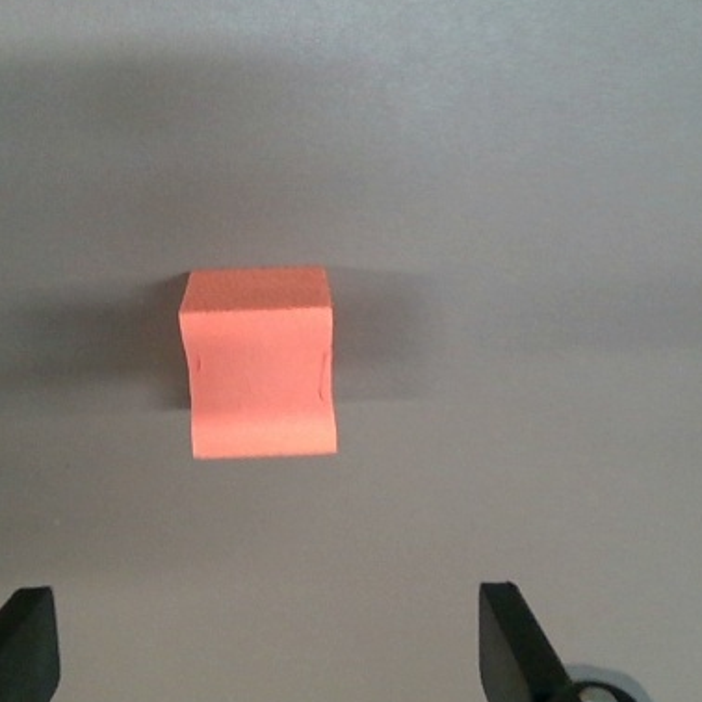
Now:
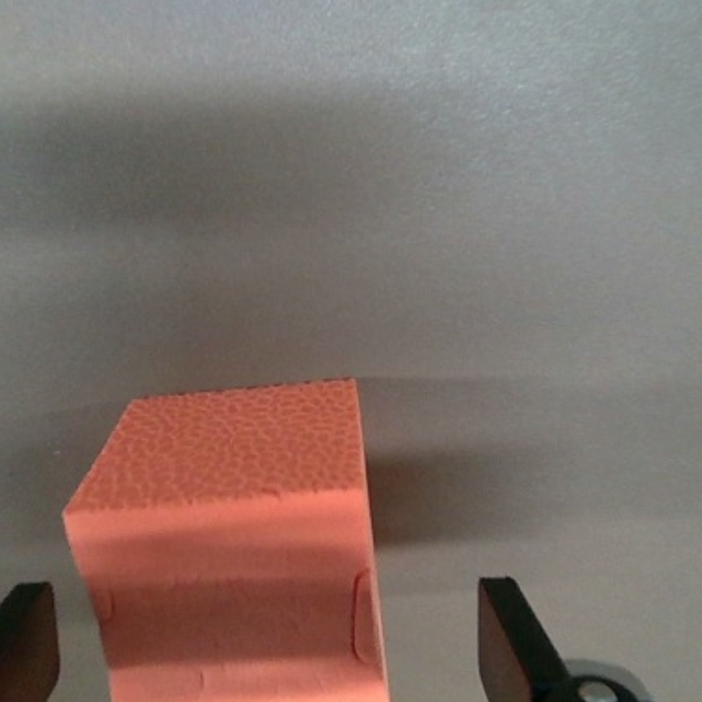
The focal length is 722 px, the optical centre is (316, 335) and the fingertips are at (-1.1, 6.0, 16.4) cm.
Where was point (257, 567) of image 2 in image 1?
[274, 344]
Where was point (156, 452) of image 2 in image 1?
[218, 292]
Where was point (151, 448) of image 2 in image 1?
[214, 291]
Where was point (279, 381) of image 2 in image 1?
[278, 265]
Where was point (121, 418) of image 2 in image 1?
[188, 280]
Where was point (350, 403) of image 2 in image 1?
[322, 277]
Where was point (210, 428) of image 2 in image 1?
[245, 284]
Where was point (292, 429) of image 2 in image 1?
[291, 286]
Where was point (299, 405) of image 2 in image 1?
[293, 276]
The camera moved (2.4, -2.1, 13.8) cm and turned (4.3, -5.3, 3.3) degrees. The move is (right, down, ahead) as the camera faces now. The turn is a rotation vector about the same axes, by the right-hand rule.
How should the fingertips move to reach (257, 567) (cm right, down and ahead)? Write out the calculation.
Same point in image 1: (274, 344)
Lens distortion: small
Without the rotation = (274, 344) rotated by (-4.3, 5.3, -3.3) degrees = (343, 399)
Shift in y = 399 - 567 = -168 px
Pixels from centre = 399 - 335 = 64 px
Depth = (focal length * move down - pixels from centre * move ahead) / shift = (722 * (-2.1) - 64 * 13.8) / (-168) = (-1516.2 - 883.2) / (-168) = -2399.4 / (-168) = 14.3 cm
Right of the camera = (x - centre x) * depth / focal length = (257 - 316) * 14.3 / 722 = -1.2 cm
Down from the camera = (y - centre y) * depth / focal length = (567 - 335) * 14.3 / 722 = 4.6 cm
Offset = (right, down, depth) - fingertips = (-1.2, 4.6, 14.3) - (-1.1, 6.0, 16.4) = (-0.1, -1.4, -2.1) cm
If I closed now, would that point be between the fingertips? maybe
